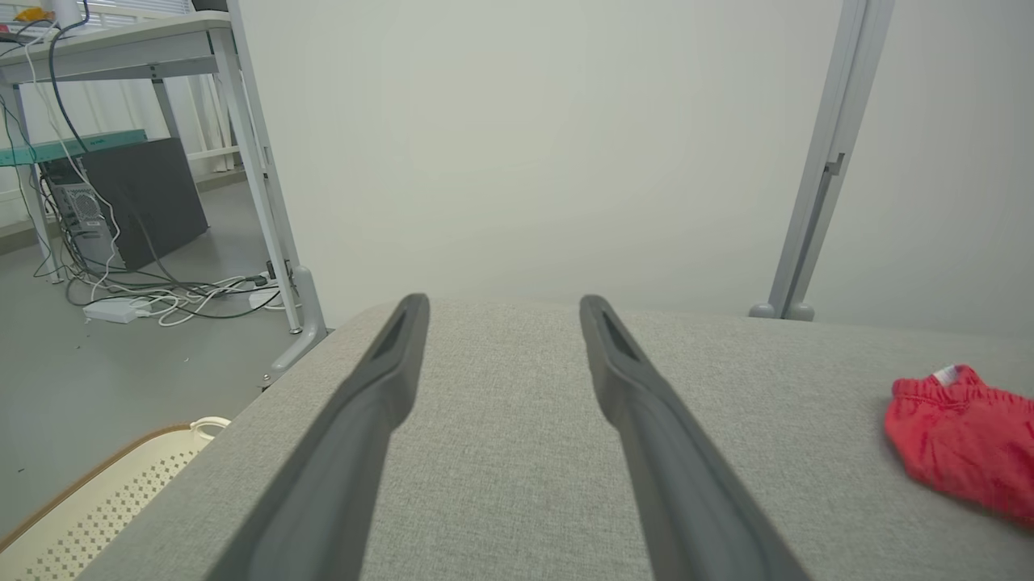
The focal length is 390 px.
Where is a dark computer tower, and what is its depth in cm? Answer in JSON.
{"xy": [138, 174], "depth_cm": 142.6}
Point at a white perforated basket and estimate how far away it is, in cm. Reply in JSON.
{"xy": [138, 470], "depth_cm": 52.5}
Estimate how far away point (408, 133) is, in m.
0.697
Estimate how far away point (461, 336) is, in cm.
40.3
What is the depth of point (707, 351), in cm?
36.2
